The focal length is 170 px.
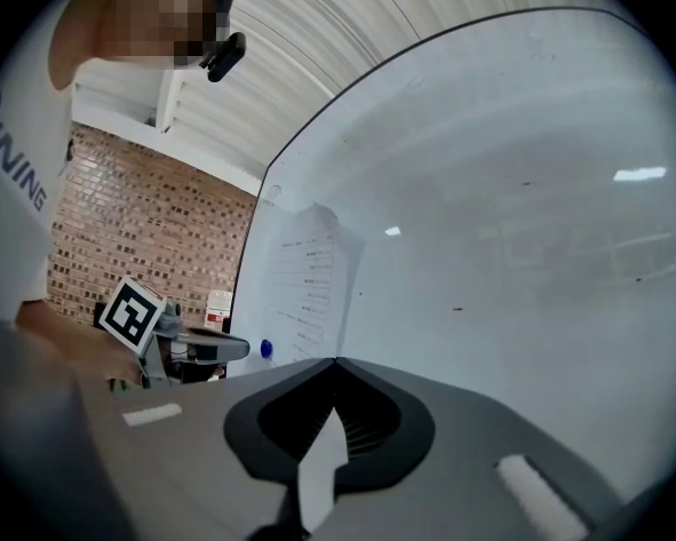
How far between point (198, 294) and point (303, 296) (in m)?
1.607

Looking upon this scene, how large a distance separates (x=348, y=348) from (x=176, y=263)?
171.9cm

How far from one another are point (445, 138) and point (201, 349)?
31.8 centimetres

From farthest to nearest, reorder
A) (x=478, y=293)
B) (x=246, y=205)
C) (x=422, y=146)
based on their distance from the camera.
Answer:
(x=246, y=205), (x=422, y=146), (x=478, y=293)

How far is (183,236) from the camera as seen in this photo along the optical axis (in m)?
1.205

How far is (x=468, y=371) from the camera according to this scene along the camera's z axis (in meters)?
0.078

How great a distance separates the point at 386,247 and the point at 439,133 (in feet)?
0.397

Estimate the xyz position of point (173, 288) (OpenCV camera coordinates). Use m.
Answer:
(-1.382, 0.144, 1.120)

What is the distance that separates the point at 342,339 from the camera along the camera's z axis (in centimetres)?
15.1

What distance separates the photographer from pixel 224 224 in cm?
148.2

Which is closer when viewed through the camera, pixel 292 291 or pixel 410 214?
pixel 410 214

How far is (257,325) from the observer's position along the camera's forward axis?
0.284 meters

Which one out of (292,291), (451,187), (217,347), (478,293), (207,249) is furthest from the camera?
(207,249)

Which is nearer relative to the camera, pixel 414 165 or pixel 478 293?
pixel 478 293

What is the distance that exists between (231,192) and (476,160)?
200.1 cm

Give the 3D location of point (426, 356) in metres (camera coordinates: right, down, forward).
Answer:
(0.057, 0.055, 0.099)

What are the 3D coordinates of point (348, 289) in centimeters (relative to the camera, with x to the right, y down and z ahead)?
(1.0, 1.8, 15.9)

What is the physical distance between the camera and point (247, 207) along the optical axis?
5.441 feet

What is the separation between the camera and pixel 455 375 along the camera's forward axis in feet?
0.271

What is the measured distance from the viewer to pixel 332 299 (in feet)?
0.562

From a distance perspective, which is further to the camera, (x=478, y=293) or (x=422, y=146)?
(x=422, y=146)

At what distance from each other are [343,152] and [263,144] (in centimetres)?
181.1

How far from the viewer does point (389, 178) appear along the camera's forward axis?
0.507ft
